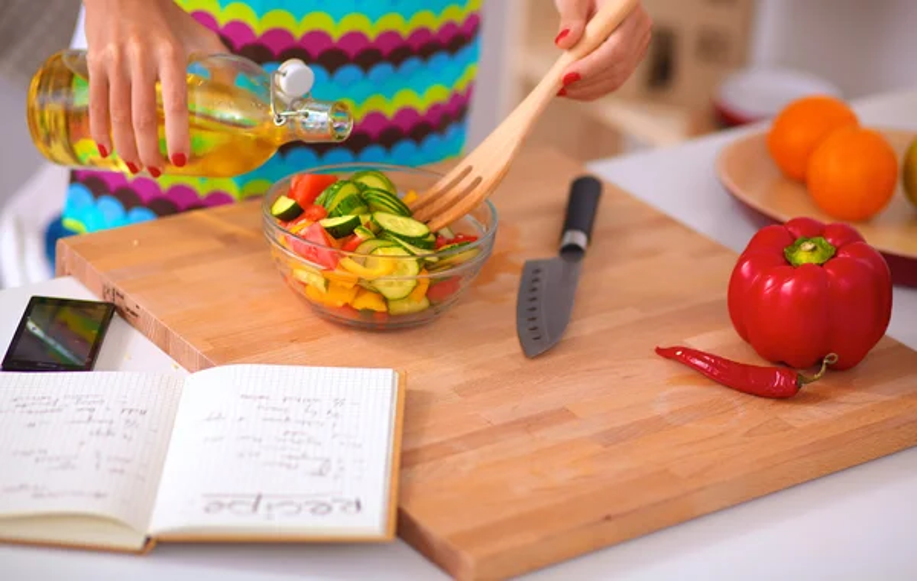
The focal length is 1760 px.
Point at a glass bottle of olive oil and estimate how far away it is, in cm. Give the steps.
Location: (214, 115)
Edge pixels: (28, 115), (349, 115)
Size in pixels = 349 - 28 = 321 px
True size ~ 21.5 cm
Distance from the camera = focal length * true size / size in pixels = 1760 * 21.5 / 321 = 117.9 cm
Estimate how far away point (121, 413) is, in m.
1.020
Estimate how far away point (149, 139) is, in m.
1.130
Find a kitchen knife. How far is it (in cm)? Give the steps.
Location: (557, 274)
Edge pixels: (526, 355), (593, 178)
Size in pixels = sqrt((593 - 526)**2 + (355 - 178)**2) = 189 px
True size ~ 13.1 cm
Distance from the camera = focal length * true size / size in pixels = 1760 * 13.1 / 189 = 122.0 cm
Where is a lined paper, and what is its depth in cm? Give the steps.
Location: (280, 451)
Edge pixels: (164, 470), (390, 433)
Size in pixels = sqrt((390 - 164)**2 + (470 - 433)**2) = 229 px
True size ~ 12.8 cm
Distance from the camera = focal length * true size / size in pixels = 1760 * 12.8 / 229 = 98.4 cm
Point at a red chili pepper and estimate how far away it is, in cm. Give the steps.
Location: (745, 372)
Edge pixels: (656, 352), (819, 378)
Size in pixels = sqrt((819 - 656)**2 + (378 - 352)**2) = 165 px
True size ~ 10.4 cm
Distance from the camera = focal length * true size / size in pixels = 1760 * 10.4 / 165 = 110.9 cm
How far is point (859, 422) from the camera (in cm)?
108.5
